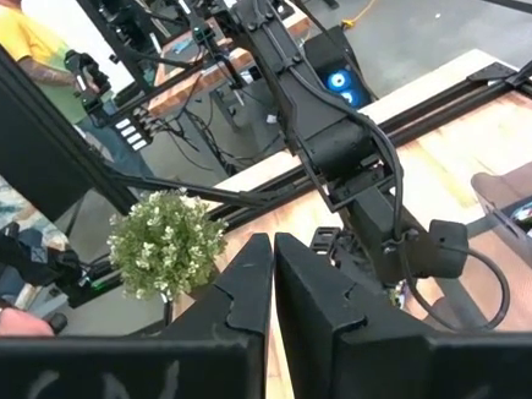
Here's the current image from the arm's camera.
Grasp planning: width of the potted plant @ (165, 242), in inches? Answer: 7.0 inches
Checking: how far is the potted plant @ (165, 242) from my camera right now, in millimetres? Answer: 579 millimetres
